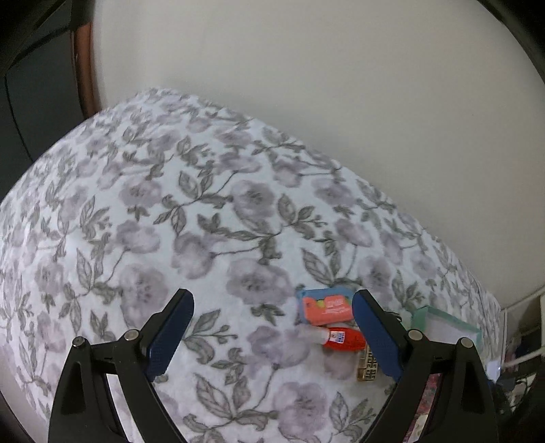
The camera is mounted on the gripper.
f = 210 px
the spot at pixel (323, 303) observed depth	0.22 metres
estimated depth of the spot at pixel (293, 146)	0.38 metres
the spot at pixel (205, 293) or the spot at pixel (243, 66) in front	The spot at pixel (205, 293)
